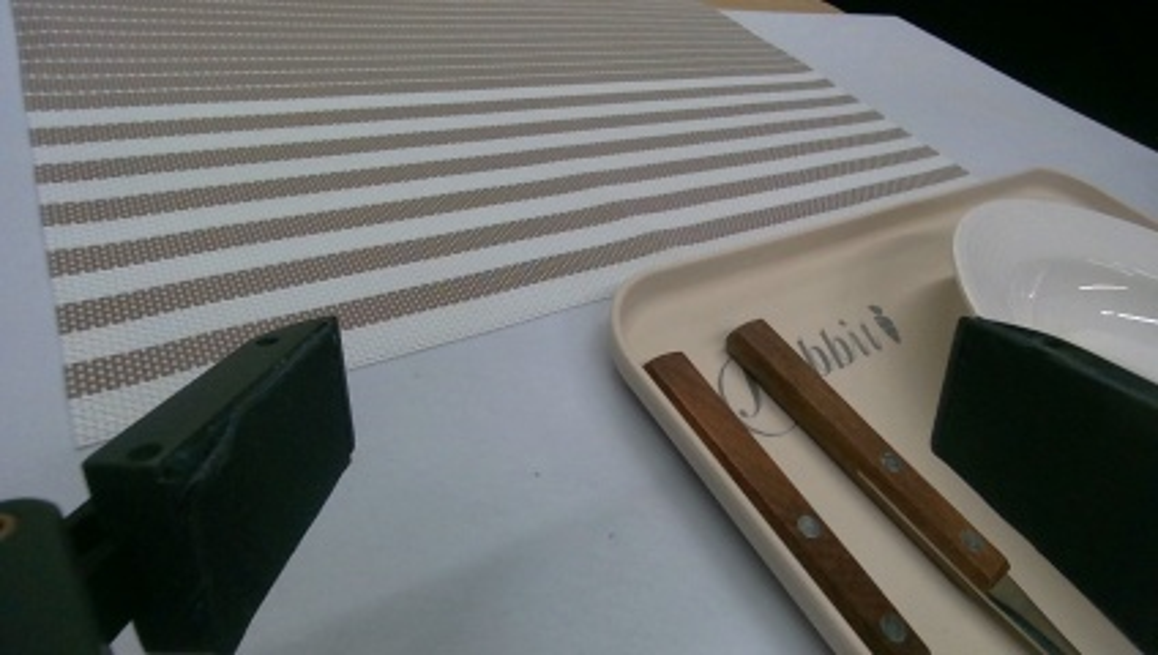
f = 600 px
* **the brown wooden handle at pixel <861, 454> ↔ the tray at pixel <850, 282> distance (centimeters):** 10
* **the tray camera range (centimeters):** 25
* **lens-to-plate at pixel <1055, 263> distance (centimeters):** 26
